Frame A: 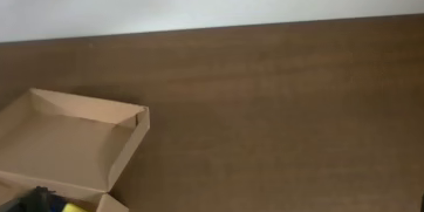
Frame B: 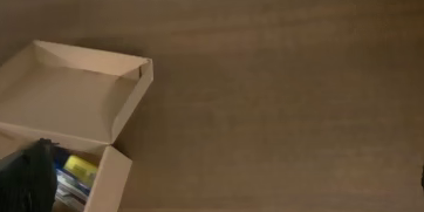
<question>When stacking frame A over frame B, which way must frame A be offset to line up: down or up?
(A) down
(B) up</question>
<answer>(B) up</answer>
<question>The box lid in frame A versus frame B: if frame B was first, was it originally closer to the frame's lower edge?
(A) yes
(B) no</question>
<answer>(B) no</answer>
